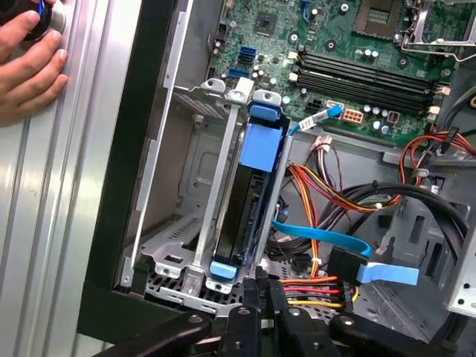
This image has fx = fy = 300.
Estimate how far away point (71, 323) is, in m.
0.384
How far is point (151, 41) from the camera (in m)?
0.167
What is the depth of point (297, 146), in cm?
32.8
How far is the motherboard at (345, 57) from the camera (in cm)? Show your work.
Physical span ≈ 23.7 cm
Opposite edges: (219, 26), (448, 83)
Apparent span = √((448 − 219)² + (83 − 26)²) = 236 px
Depth = focal length × physical span ÷ apparent span = 300 × 23.7 ÷ 236 = 30.1 cm
